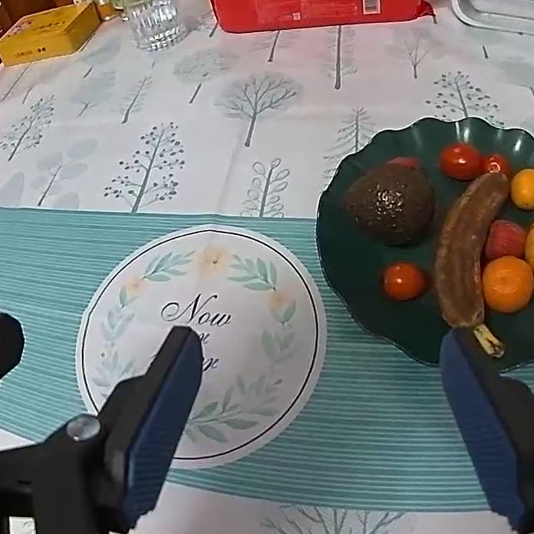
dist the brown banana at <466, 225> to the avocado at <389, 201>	0.059 metres
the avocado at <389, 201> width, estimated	0.065 metres
